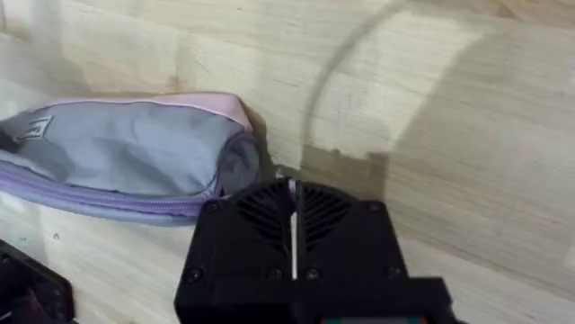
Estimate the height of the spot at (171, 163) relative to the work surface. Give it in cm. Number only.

5.9

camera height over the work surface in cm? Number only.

20.4

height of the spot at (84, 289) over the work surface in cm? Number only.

0.0

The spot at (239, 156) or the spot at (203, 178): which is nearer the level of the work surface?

spot at (239, 156)

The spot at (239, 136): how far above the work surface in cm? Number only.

3.0

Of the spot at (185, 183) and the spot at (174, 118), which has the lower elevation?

spot at (174, 118)

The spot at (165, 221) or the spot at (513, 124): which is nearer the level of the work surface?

spot at (513, 124)

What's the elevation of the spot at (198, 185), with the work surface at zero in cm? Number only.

6.4

